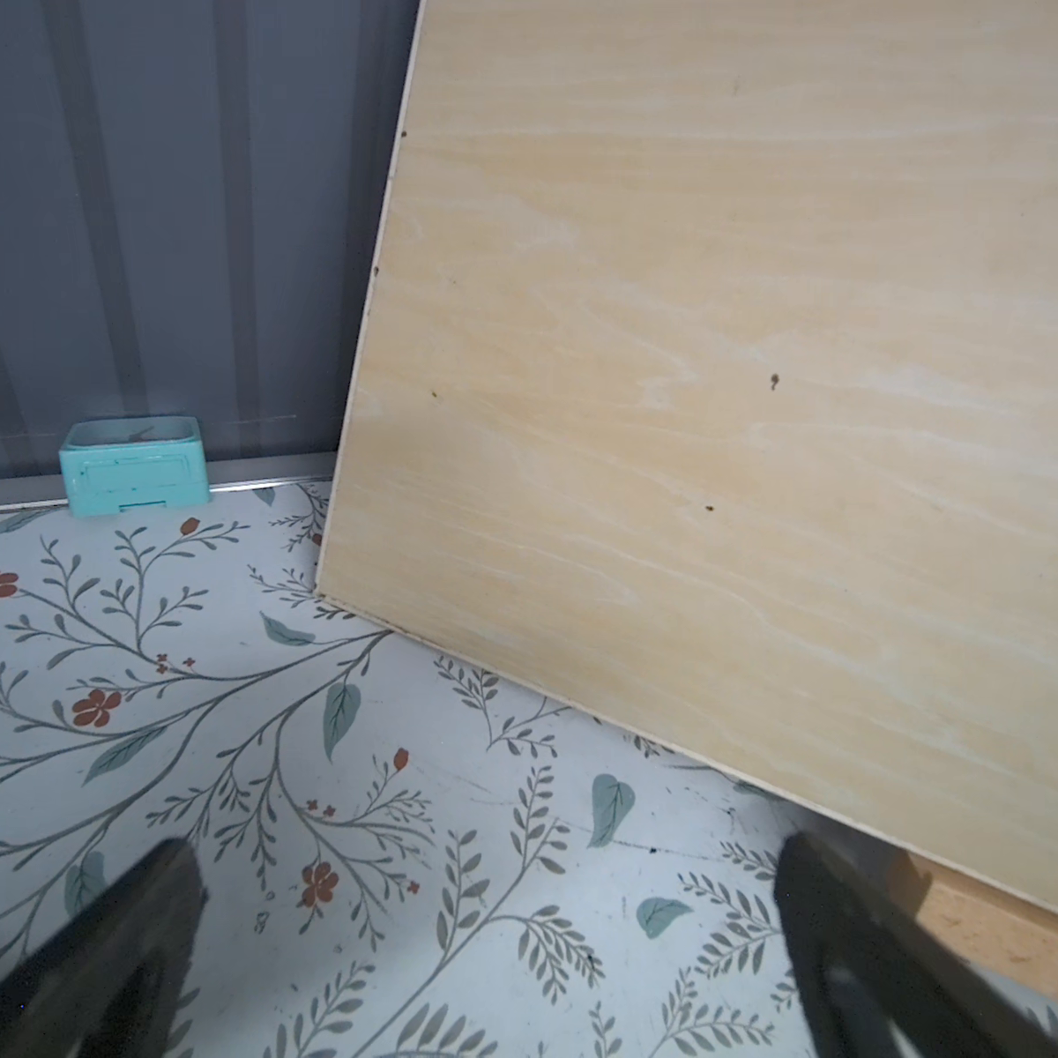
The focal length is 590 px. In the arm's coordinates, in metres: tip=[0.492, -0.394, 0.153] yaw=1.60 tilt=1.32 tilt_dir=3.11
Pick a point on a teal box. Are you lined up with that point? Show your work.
Teal box: pixel (132, 471)
Where the gripper would land if it went straight down: (383, 1042)
Gap right in the image ~ -0.143 m
Gap up in the image ~ 0.186 m
Image right, in the arm's axes = (cos(yaw), sin(yaw)) = (cos(1.60), sin(1.60)) = (-0.029, 1.000)
Image up, in the arm's axes = (-sin(yaw), cos(yaw)) = (-1.000, -0.029)
Move = gap right * image right + gap up * image up = -0.143 * (-0.029, 1.000) + 0.186 * (-1.000, -0.029) = (-0.182, -0.148) m
New position = tip + move = (0.492, -0.394) + (-0.182, -0.148) = (0.310, -0.542) m
Length of the move = sqrt((-0.182)**2 + (-0.148)**2) = 0.235 m
Lined up (within 0.02 m)? 0.235 >= 0.02, so no
